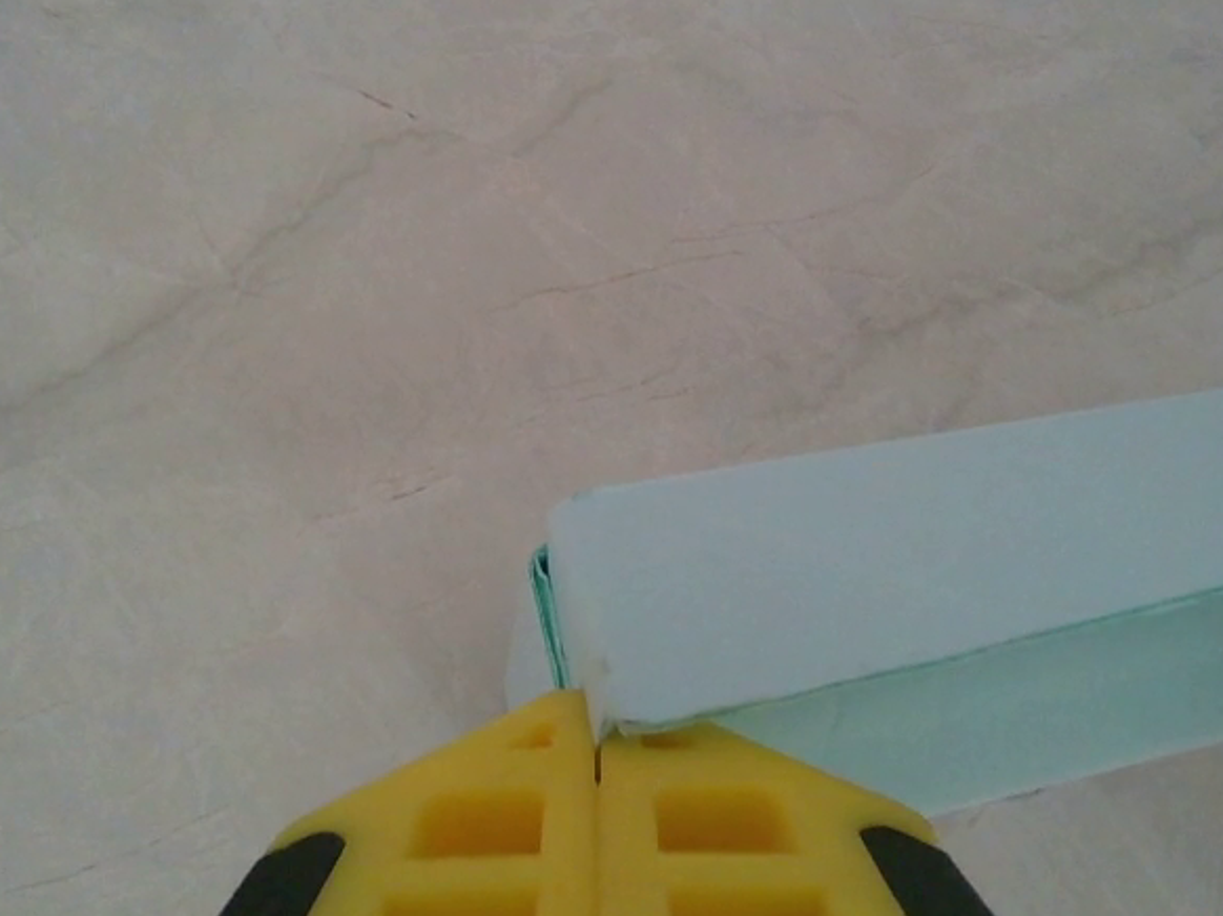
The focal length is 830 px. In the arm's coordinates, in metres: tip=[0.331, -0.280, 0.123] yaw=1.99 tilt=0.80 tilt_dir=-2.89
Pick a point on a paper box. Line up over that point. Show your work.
Paper box: at (919, 557)
Where the gripper would land: (516, 728)
Offset right in the picture ≈ 0.036 m
Offset up in the picture ≈ 0.020 m
Picture right, in the arm's axes = (cos(yaw), sin(yaw)) = (cos(1.99), sin(1.99)) = (-0.407, 0.913)
Picture up, in the arm's axes = (-sin(yaw), cos(yaw)) = (-0.913, -0.407)
Move = offset right · picture right + offset up · picture up = 0.036 · (-0.407, 0.913) + 0.020 · (-0.913, -0.407) = (-0.033, 0.025) m
Target = tip + move = (0.331, -0.280) + (-0.033, 0.025) = (0.298, -0.255) m
Length of the move = √((-0.033)² + 0.025²) = 0.041 m
Lined up before the move (within 0.02 m)? 0.041 ≥ 0.02, so no
